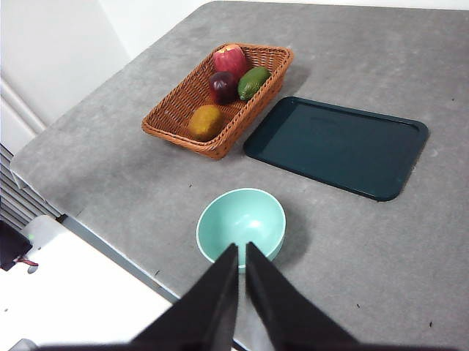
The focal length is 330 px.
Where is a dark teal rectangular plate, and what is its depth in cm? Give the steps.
Position in the image: (337, 145)
Edge pixels: (265, 117), (413, 166)
Apparent size = √((413 - 265)² + (166 - 117)²) = 156 px
True size ≈ 27.0 cm
Distance = focal length × true size / apparent size = 330 × 27.0 / 156 = 57.1 cm
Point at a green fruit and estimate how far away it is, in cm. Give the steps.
Position in the image: (254, 82)
Edge pixels: (239, 96), (264, 67)
Apparent size = √((264 - 239)² + (96 - 67)²) = 38 px
True size ≈ 7.5 cm
Distance = focal length × true size / apparent size = 330 × 7.5 / 38 = 65.1 cm
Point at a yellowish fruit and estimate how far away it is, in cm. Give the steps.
Position in the image: (206, 121)
Edge pixels: (192, 136), (219, 109)
Apparent size = √((219 - 192)² + (136 - 109)²) = 38 px
True size ≈ 6.8 cm
Distance = focal length × true size / apparent size = 330 × 6.8 / 38 = 59.1 cm
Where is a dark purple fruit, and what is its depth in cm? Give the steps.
Position in the image: (221, 87)
Edge pixels: (223, 72), (223, 104)
Apparent size = 104 - 72 = 32 px
True size ≈ 6.1 cm
Distance = focal length × true size / apparent size = 330 × 6.1 / 32 = 62.9 cm
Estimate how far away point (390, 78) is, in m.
0.613
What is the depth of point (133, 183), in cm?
61.1
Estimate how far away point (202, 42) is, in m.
0.897
